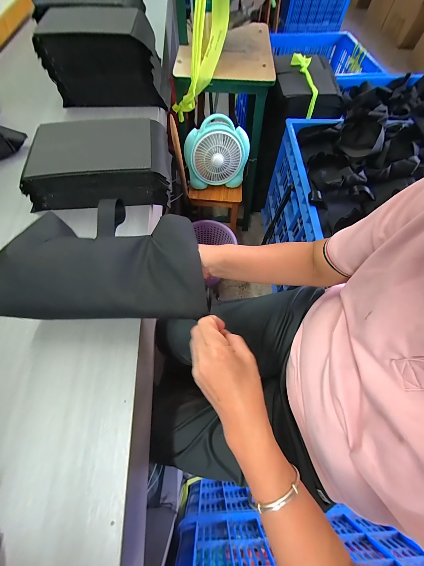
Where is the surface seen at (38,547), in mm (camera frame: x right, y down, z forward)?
(-201, 307, 254)

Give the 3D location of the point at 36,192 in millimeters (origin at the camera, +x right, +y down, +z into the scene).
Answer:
(-334, -171, 417)

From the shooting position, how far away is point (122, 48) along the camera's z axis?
19.41 inches

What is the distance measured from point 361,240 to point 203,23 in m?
0.83

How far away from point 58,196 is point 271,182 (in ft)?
3.20

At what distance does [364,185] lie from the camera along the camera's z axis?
2.155ft

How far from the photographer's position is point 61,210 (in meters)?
0.47

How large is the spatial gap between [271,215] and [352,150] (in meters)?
0.42

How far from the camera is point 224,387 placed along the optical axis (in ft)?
0.78

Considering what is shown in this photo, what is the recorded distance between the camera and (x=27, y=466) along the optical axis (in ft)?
0.95

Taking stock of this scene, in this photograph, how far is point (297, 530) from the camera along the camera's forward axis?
0.717 feet

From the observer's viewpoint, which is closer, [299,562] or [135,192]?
[299,562]

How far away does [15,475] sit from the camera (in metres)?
0.29

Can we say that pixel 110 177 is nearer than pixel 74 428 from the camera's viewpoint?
No

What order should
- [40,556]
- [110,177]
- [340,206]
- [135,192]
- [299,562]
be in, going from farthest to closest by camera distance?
[340,206] > [135,192] > [110,177] > [40,556] > [299,562]

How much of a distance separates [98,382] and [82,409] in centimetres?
3.8

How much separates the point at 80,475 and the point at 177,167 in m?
0.86

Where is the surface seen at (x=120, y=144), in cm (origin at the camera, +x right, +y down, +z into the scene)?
(-18.5, -28.0, 44.4)

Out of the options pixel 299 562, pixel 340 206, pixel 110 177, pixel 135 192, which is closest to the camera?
pixel 299 562

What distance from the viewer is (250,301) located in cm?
49.9

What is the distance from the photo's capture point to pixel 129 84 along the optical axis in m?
0.56

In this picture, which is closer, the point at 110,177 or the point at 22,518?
the point at 22,518

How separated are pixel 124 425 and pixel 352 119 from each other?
1.09m
